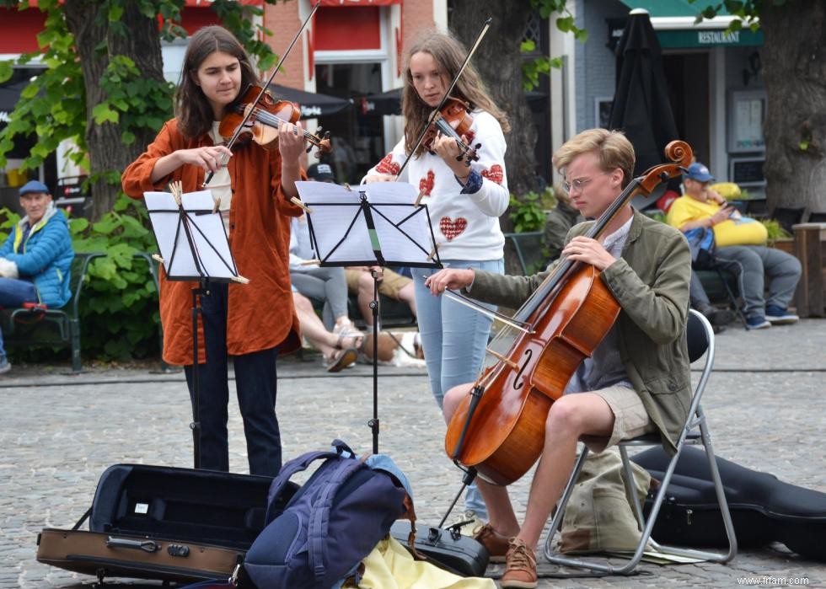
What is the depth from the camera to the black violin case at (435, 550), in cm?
708.2
